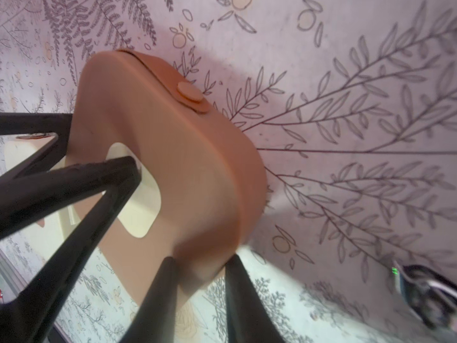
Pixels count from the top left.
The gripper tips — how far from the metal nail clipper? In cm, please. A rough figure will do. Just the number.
8

